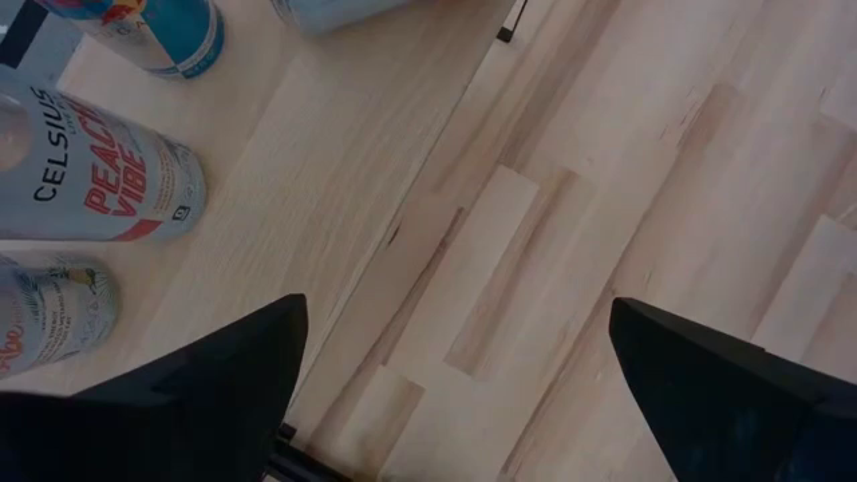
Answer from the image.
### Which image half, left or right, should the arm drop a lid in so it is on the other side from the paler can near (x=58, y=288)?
right

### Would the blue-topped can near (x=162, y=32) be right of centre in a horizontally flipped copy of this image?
yes

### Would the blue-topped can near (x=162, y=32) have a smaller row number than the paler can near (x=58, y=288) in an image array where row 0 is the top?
yes

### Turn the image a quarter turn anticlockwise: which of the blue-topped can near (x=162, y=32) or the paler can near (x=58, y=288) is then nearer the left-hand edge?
the blue-topped can

